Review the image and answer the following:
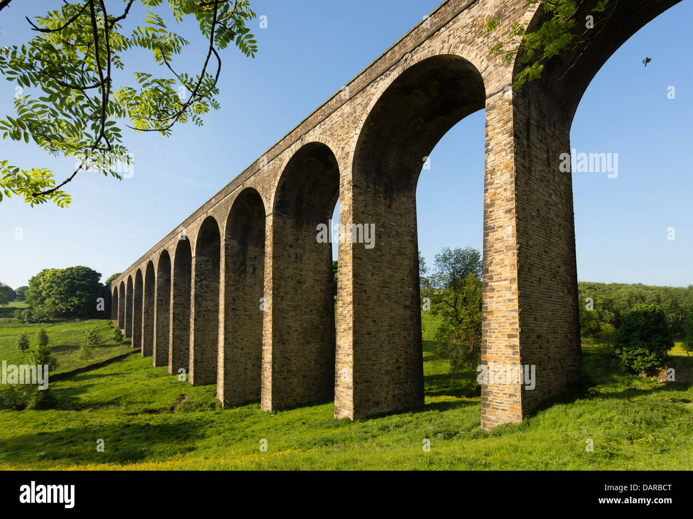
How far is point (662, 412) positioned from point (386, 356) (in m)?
7.21

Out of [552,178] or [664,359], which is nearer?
[552,178]

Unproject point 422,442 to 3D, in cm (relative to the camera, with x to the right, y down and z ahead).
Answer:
(167, 404, 780)

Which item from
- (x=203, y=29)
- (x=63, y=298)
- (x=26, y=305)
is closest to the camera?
(x=203, y=29)

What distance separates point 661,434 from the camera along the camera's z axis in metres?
5.66

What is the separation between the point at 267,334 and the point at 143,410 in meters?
9.37

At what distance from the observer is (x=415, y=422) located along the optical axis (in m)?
10.1

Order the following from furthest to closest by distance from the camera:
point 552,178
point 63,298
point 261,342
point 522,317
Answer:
point 63,298 > point 261,342 > point 552,178 > point 522,317

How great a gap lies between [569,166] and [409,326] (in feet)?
23.3

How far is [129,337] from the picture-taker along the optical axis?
45.6m

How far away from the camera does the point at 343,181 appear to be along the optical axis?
12485 mm

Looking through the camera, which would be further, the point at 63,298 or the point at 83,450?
the point at 63,298

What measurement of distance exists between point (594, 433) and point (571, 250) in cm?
508

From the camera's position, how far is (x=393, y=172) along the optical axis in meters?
13.3

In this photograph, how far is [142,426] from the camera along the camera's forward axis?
50.4ft

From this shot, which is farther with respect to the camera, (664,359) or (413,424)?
(664,359)

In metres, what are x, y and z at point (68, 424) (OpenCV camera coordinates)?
(-13.34, 7.91, 16.97)

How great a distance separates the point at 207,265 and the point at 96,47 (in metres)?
23.0

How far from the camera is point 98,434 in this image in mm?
14787

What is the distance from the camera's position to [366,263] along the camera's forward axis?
475 inches

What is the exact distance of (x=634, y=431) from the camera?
589 centimetres

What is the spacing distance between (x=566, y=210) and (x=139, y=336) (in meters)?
43.4

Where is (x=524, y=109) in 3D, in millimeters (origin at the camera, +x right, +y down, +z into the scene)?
(4122, -3484, 8237)
